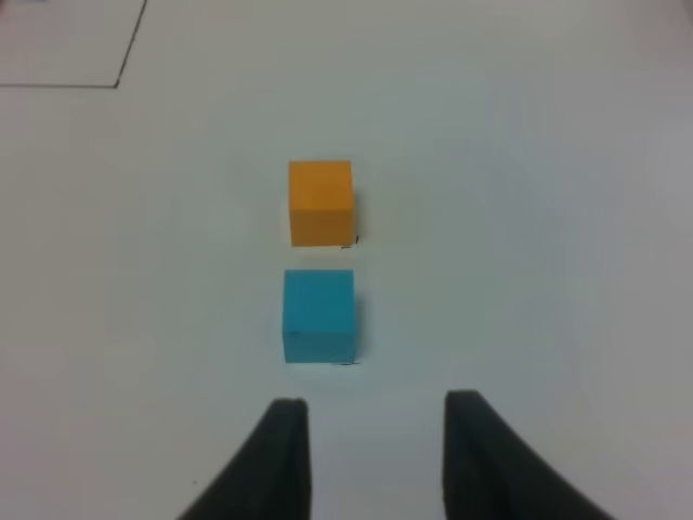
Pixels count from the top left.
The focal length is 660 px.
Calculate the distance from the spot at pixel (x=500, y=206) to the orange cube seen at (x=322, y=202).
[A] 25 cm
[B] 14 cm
[B] 14 cm

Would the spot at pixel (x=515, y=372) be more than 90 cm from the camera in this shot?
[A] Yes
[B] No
[B] No

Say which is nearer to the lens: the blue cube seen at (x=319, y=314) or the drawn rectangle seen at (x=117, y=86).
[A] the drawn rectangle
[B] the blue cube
[B] the blue cube

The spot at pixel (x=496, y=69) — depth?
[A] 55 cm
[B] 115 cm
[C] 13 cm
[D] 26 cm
[A] 55 cm

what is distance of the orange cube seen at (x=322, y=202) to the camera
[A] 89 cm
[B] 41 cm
[B] 41 cm

